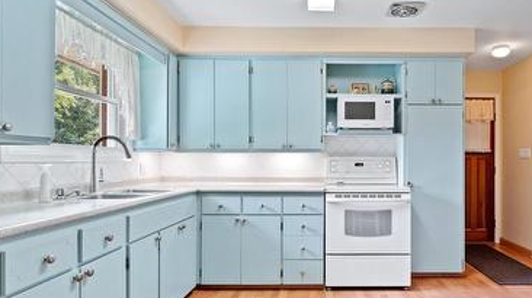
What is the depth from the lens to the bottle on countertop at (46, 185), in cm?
217.2
